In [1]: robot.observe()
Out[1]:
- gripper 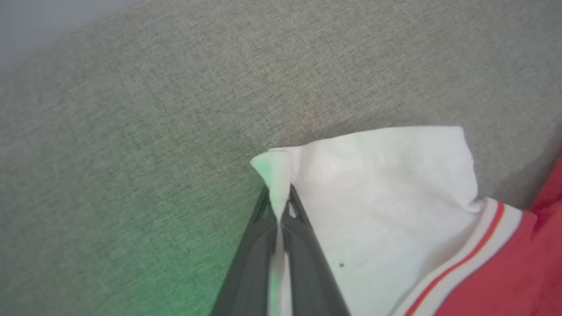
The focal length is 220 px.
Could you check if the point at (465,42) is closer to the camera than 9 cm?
No
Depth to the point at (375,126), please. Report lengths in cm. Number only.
10.9
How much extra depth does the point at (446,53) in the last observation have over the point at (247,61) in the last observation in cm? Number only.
2.1
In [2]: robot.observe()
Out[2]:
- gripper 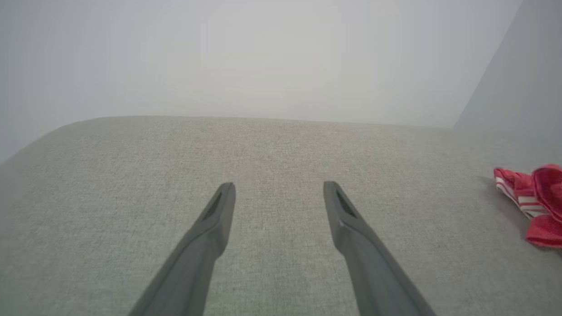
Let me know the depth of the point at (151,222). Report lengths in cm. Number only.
19.5
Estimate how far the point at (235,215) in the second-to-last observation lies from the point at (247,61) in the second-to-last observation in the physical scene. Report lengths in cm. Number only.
6.8
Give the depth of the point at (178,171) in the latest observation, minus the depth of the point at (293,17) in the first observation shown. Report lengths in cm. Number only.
14.6
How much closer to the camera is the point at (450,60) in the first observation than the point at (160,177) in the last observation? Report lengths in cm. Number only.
12.4
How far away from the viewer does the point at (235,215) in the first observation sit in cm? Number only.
9.3
